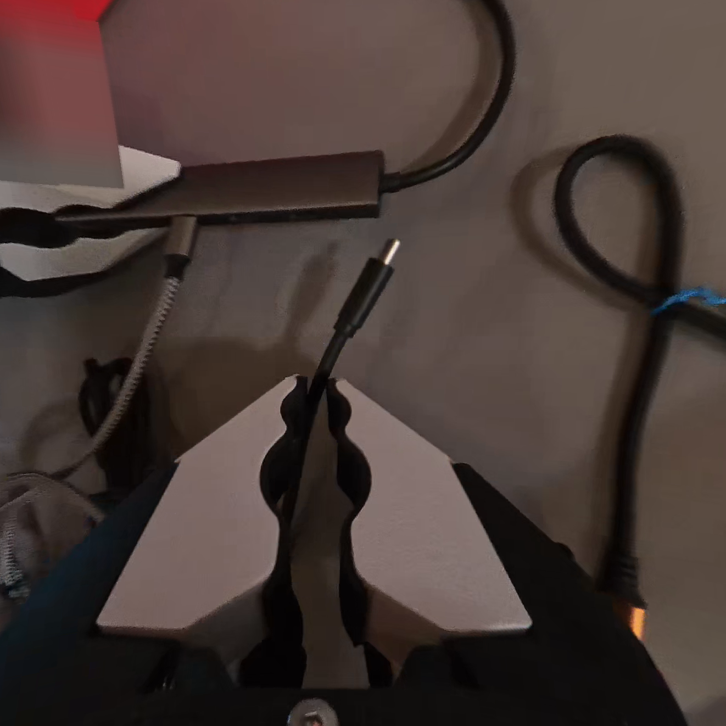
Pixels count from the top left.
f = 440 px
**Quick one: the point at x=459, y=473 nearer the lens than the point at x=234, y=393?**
yes

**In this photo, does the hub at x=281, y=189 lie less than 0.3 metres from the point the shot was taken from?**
yes

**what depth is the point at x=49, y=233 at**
0.181 metres

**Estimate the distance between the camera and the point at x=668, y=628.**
0.117 metres

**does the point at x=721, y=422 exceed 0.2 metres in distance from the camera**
no

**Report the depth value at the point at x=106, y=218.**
0.159 metres

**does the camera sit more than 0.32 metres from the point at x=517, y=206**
no

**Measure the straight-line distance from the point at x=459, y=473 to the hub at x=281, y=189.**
0.110 metres

